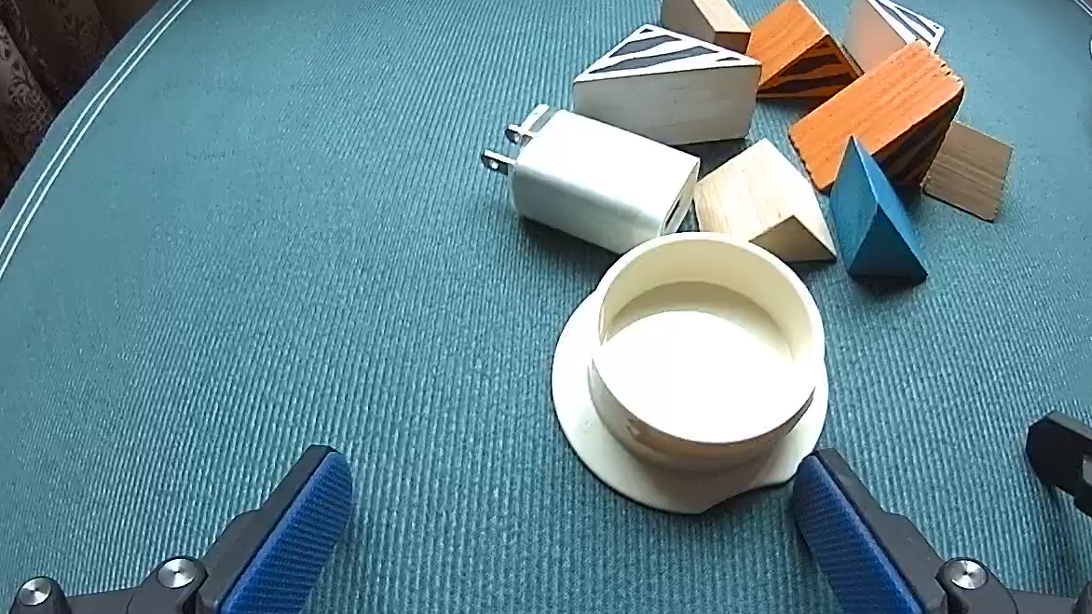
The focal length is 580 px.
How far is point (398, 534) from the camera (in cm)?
11.5
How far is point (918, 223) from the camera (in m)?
0.159
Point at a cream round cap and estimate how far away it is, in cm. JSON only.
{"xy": [704, 371], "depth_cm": 11.7}
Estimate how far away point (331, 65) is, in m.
0.223
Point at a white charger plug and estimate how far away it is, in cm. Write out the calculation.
Location: (597, 180)
Endpoints: (514, 153), (682, 215)
Size in pixels = sqrt((682 - 514)^2 + (215 - 153)^2) = 179 px
True size ≈ 4.7 cm
Depth = focal length * true size / size in pixels = 580 * 4.7 / 179 = 15.2 cm
